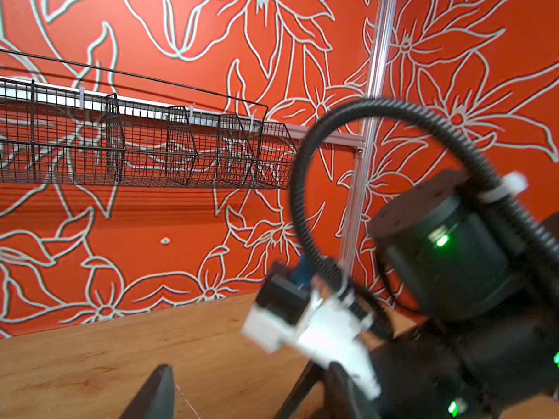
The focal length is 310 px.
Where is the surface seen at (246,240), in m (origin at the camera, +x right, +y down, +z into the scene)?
(-0.087, 0.074, 0.789)

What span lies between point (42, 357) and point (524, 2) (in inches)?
42.97

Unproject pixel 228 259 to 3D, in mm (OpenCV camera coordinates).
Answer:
(-130, 115, 768)

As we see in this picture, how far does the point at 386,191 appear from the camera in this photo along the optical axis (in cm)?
93.6

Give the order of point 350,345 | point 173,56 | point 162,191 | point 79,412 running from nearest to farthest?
point 350,345, point 79,412, point 173,56, point 162,191

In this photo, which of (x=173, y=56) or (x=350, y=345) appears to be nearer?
(x=350, y=345)

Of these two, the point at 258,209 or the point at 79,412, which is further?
the point at 258,209

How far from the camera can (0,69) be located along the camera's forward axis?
1.375 feet

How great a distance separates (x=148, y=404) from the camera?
0.239 ft

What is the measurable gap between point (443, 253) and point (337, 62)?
2.510 feet

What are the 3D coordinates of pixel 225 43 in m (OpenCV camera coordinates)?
(-0.114, -0.324, 0.628)

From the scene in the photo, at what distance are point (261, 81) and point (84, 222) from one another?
47.0cm

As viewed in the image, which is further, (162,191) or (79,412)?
(162,191)

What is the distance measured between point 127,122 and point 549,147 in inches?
32.16

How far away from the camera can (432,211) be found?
0.569 feet

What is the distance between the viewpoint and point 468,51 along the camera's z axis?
75.9cm

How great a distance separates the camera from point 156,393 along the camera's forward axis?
0.08 metres

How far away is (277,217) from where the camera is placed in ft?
2.75

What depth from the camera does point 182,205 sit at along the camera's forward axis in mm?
666

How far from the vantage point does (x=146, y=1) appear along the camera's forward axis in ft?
1.71

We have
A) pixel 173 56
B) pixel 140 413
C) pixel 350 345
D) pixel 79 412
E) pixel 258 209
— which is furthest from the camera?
pixel 258 209

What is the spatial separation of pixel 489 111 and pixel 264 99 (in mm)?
497

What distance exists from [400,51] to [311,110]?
30.1 centimetres
